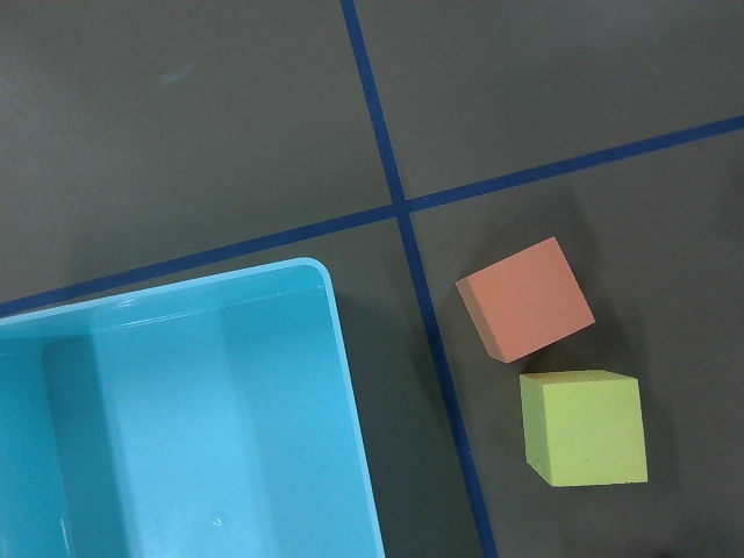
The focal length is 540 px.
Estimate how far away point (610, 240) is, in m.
0.40
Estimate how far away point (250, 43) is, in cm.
41.7
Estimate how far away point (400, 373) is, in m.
0.40
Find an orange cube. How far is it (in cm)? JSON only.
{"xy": [526, 302], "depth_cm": 34.5}
